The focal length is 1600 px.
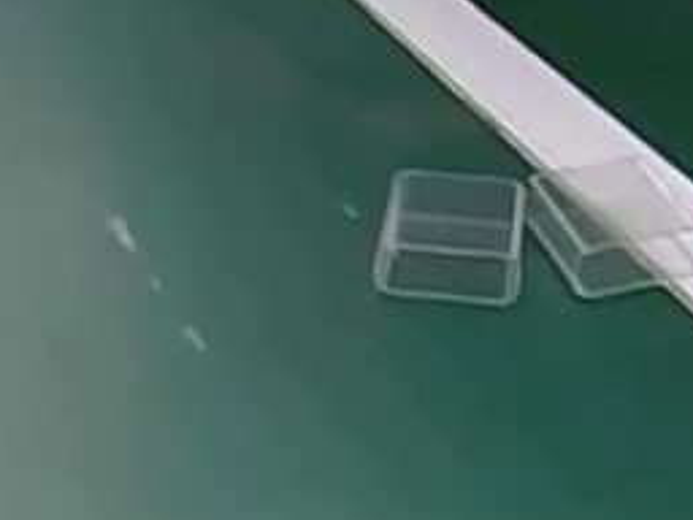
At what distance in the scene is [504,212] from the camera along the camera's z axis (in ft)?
1.642

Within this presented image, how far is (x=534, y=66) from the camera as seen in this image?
606mm

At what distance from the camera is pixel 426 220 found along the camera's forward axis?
501 mm

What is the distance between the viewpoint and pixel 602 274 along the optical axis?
48.5cm

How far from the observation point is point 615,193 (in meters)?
0.513

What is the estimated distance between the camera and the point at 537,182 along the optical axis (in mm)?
518

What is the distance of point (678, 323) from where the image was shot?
47.5 cm

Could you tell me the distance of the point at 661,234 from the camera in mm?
493
